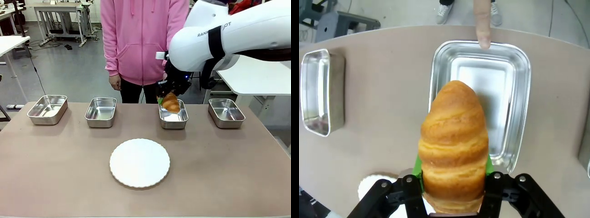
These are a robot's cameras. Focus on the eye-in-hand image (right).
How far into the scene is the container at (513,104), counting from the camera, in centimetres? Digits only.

24.1

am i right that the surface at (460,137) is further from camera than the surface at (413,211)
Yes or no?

yes

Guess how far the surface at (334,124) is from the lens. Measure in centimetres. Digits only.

29.3

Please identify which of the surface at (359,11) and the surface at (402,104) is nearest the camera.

surface at (402,104)

